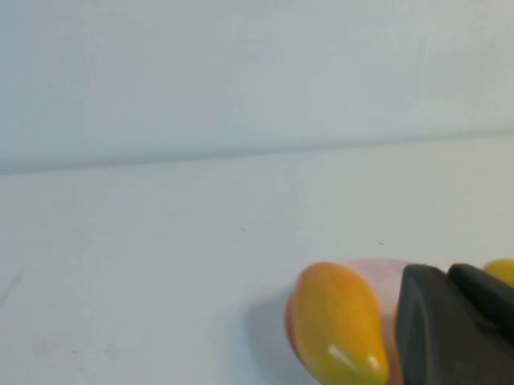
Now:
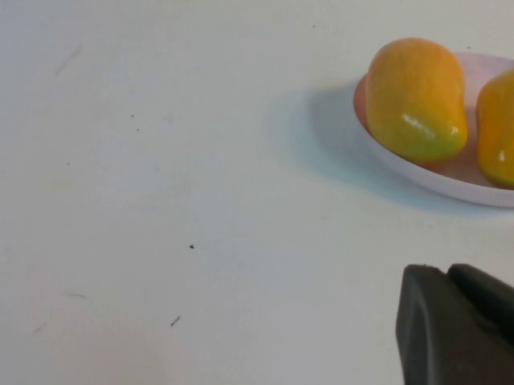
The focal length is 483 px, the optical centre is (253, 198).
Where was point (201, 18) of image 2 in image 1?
[141, 229]
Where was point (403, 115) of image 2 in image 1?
[328, 350]
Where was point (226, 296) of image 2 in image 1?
out of view
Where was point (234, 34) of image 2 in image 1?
[172, 244]
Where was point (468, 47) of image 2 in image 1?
[381, 246]
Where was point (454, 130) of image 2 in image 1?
[376, 364]
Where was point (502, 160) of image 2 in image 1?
out of view
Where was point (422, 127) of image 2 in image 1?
[345, 361]
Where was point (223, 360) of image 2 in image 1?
out of view
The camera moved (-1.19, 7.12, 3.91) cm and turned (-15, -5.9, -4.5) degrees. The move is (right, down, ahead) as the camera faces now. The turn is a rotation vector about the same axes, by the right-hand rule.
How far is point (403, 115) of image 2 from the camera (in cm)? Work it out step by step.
Same point in image 1: (328, 350)
Lens distortion: small
Corrected for the turn = (328, 350) rotated by (15, 5.9, 4.5) degrees = (368, 228)
Shift in y = 228 - 115 = 113 px
Pixels from centre = 228 - 198 = 30 px
Depth = (focal length * move down - pixels from centre * move ahead) / shift = (483 * 7.12 - 30 * 3.91) / 113 = (3438.96 - 117.3) / 113 = 3321.66 / 113 = 29.4 cm
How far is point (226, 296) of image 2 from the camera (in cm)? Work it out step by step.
Same point in image 1: out of view, so can't triangulate
Estimated depth: about 26.1 cm
